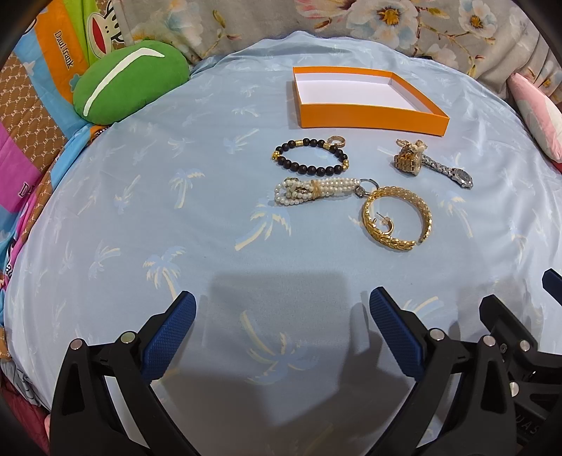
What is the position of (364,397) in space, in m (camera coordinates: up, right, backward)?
(-0.095, 0.047, -0.087)

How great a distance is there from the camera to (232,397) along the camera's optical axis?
9.4 centimetres

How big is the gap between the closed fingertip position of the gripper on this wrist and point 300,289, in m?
0.013

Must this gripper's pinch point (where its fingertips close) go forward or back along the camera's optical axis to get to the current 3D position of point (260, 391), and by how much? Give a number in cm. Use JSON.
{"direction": "back", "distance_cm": 3.4}

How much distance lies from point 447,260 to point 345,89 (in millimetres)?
322

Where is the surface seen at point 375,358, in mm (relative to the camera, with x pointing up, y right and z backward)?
(-76, 54, -100)

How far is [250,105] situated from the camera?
0.966 feet

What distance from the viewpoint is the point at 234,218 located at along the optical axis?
0.169 meters

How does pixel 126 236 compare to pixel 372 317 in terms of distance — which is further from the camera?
pixel 126 236

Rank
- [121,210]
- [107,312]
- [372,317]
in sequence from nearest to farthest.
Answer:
[372,317] < [107,312] < [121,210]

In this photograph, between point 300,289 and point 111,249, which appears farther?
point 111,249

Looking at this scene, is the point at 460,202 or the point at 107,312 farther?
the point at 460,202

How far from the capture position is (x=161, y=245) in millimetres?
161

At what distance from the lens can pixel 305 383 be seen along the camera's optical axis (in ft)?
0.319

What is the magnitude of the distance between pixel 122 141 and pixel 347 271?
42.3 cm

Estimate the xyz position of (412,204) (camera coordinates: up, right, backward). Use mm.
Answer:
(20, 112, -159)

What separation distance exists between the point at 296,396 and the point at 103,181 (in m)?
0.344

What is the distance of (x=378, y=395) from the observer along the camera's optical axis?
8.6 cm

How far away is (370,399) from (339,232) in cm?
11.5

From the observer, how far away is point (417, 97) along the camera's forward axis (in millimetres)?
255

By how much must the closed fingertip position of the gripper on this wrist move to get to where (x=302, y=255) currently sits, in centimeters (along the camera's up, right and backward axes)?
(1.6, 1.5, -1.4)

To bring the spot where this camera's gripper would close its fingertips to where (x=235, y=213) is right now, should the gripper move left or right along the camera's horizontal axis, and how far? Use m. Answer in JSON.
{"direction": "left", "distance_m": 0.036}

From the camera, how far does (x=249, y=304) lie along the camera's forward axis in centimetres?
12.8

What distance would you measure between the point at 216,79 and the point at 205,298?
46.2cm

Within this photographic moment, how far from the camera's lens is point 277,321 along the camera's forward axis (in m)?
0.121

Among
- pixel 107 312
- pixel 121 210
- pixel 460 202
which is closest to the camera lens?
pixel 107 312

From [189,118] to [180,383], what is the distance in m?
0.354
